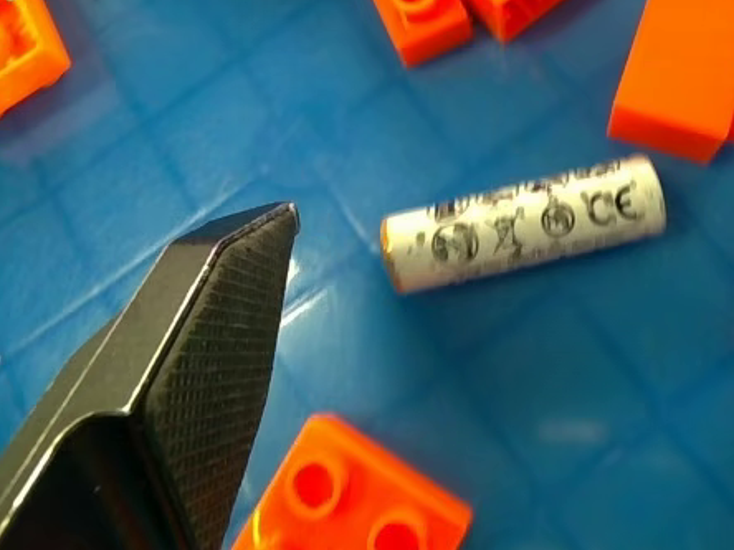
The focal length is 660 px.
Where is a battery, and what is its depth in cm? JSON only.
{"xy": [577, 212], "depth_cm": 10.4}
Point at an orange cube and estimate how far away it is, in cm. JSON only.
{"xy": [681, 104], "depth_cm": 10.6}
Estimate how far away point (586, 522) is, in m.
0.099
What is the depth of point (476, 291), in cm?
11.2
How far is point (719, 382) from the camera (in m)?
0.102
